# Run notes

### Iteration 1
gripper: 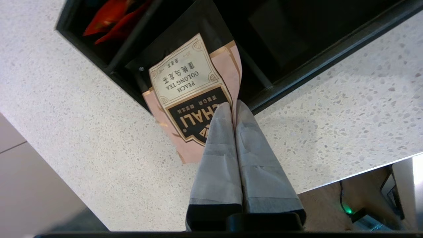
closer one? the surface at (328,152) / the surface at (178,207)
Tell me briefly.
Looks like the surface at (328,152).
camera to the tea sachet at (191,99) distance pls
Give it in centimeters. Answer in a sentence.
The depth is 14.0 cm.
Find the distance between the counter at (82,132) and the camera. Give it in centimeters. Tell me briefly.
Looks like 33.3 cm.

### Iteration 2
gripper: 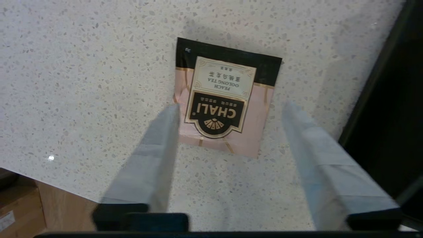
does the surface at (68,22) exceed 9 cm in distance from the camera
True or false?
true

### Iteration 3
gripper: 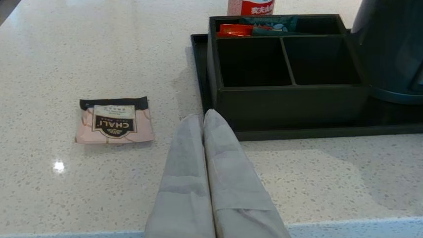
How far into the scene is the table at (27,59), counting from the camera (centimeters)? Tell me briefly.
50.0 cm, roughly.
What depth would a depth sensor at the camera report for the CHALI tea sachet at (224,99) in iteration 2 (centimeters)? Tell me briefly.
18.6 cm.
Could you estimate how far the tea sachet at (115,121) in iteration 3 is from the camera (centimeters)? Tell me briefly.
Around 38.3 cm.

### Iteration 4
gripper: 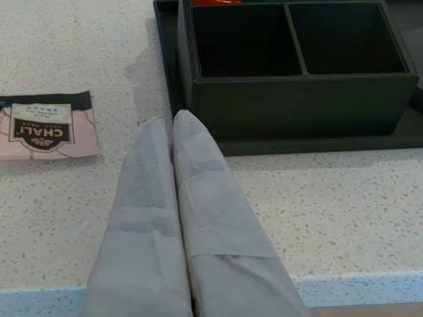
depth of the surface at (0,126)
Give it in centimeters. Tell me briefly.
35.7 cm from the camera.
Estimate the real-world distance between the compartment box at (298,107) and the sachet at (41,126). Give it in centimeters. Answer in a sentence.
It's about 20.4 cm.
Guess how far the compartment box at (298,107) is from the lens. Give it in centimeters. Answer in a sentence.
The compartment box at (298,107) sits about 36.9 cm away.
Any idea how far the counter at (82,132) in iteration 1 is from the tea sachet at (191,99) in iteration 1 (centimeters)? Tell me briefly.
About 27.2 cm.
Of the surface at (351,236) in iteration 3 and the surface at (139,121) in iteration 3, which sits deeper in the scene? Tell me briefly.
the surface at (139,121) in iteration 3
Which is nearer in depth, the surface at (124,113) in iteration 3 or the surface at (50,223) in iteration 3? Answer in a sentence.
The surface at (50,223) in iteration 3 is nearer the lens.
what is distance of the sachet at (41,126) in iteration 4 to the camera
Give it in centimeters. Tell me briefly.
Looks like 37.2 cm.
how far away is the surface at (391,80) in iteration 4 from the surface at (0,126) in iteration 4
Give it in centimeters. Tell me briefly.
Around 29.8 cm, point to point.
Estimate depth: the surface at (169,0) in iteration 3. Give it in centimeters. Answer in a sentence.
I'd estimate 71.3 cm.
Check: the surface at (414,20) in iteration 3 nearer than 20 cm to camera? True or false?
false
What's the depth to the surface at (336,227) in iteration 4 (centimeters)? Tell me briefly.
Approximately 34.2 cm.
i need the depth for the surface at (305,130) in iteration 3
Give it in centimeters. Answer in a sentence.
That's 37.7 cm.
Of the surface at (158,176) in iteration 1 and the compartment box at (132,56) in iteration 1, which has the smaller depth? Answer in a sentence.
The compartment box at (132,56) in iteration 1 is closer to the camera.
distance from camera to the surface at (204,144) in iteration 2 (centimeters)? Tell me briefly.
Roughly 19.6 cm from the viewpoint.
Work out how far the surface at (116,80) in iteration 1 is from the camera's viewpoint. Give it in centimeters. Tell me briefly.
14.5 cm.
